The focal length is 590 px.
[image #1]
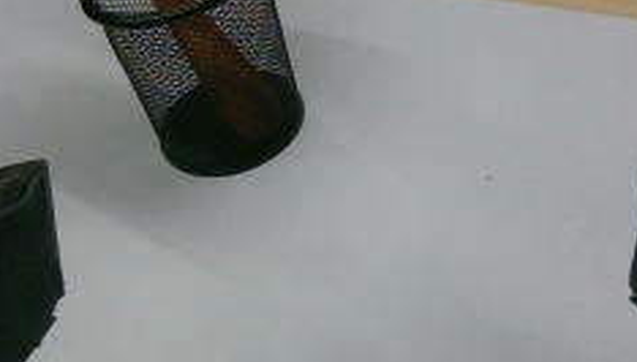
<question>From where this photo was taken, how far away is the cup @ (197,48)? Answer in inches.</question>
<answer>9.7</answer>
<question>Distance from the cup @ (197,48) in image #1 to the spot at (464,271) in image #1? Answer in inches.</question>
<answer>5.6</answer>
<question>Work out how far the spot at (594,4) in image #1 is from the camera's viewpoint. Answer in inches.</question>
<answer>14.9</answer>
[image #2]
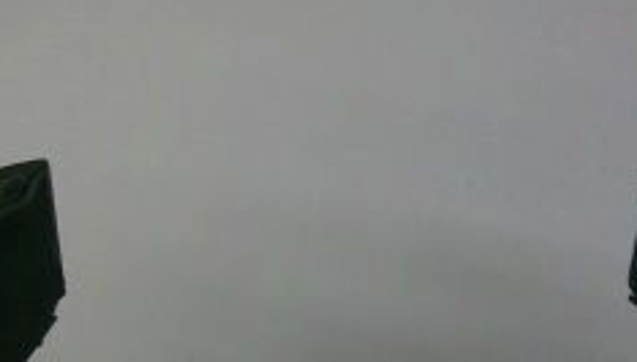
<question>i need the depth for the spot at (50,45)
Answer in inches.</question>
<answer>9.2</answer>
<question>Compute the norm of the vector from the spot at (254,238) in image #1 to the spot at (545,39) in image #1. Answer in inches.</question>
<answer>7.7</answer>
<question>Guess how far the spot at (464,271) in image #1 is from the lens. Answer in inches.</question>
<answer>9.5</answer>
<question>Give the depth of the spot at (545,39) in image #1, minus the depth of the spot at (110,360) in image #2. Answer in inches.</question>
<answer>6.7</answer>
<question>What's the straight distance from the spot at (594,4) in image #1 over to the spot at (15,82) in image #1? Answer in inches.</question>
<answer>15.5</answer>
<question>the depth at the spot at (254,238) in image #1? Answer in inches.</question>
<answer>10.7</answer>
